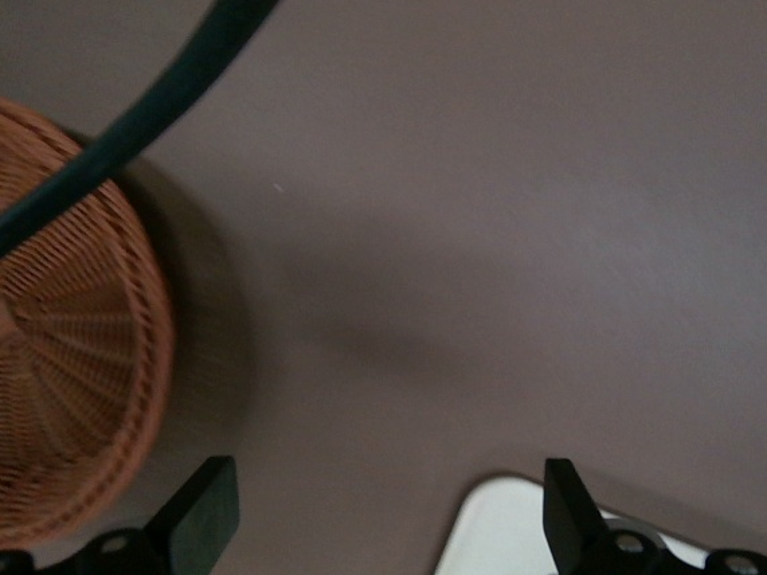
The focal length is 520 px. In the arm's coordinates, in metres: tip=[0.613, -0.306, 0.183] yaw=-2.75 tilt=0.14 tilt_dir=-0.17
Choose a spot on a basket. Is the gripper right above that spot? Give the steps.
Basket: pixel (93, 371)
Spot straight below the gripper: (445, 350)
Offset right in the picture ≈ -0.240 m
Offset up in the picture ≈ -0.013 m
Picture right, in the arm's axes = (cos(yaw), sin(yaw)) = (cos(-2.75), sin(-2.75)) = (-0.924, -0.382)
Picture up, in the arm's axes = (-sin(yaw), cos(yaw)) = (0.382, -0.924)
Move = offset right × picture right + offset up × picture up = -0.240 × (-0.924, -0.382) + (-0.013) × (0.382, -0.924) = (0.217, 0.104) m
New position = tip + move = (0.613, -0.306) + (0.217, 0.104) = (0.830, -0.202) m
Distance to move = √(0.217² + 0.104²) = 0.241 m
Lined up (within 0.02 m)? 0.241 ≥ 0.02, so no
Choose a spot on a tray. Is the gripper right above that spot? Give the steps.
Tray: pixel (472, 559)
Spot straight below the gripper: (445, 350)
Offset right in the picture ≈ 0.017 m
Offset up in the picture ≈ -0.144 m
Picture right, in the arm's axes = (cos(yaw), sin(yaw)) = (cos(-2.75), sin(-2.75)) = (-0.924, -0.382)
Picture up, in the arm's axes = (-sin(yaw), cos(yaw)) = (0.382, -0.924)
Move = offset right × picture right + offset up × picture up = 0.017 × (-0.924, -0.382) + (-0.144) × (0.382, -0.924) = (-0.071, 0.127) m
New position = tip + move = (0.613, -0.306) + (-0.071, 0.127) = (0.542, -0.179) m
Distance to move = √((-0.071)² + 0.127²) = 0.145 m
Lined up (within 0.02 m)? 0.145 ≥ 0.02, so no
